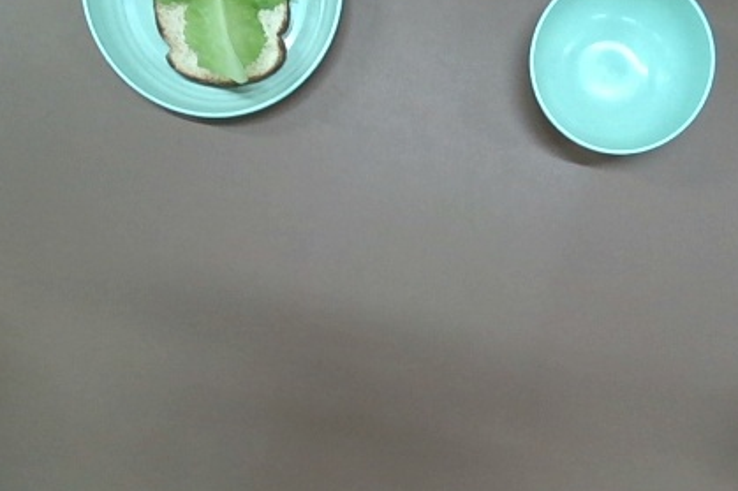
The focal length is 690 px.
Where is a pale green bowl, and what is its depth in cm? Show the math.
Position in the image: (624, 48)
Endpoints: (531, 60), (714, 60)
Size in the image = 714 - 531 = 183 px
True size ≈ 13.4 cm
Depth = focal length * true size / size in the image = 690 * 13.4 / 183 = 50.5 cm
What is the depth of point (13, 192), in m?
0.549
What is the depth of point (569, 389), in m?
0.568
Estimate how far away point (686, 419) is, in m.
0.572
